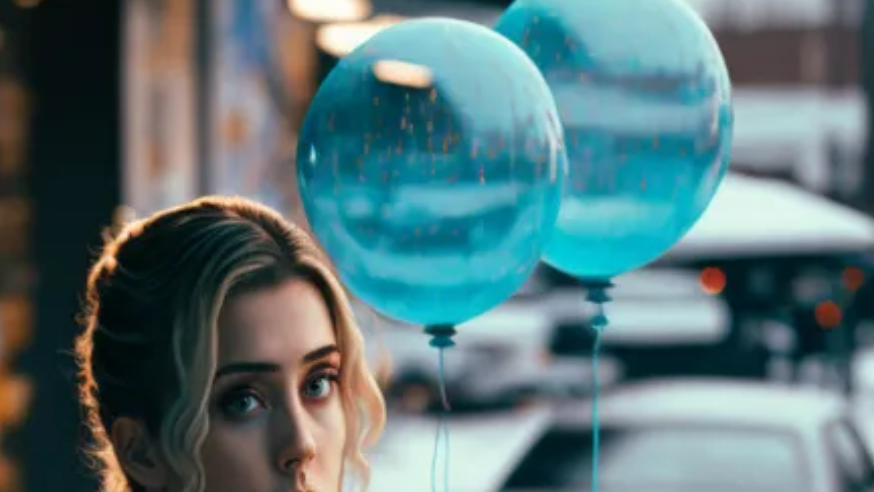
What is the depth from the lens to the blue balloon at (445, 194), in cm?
271.3
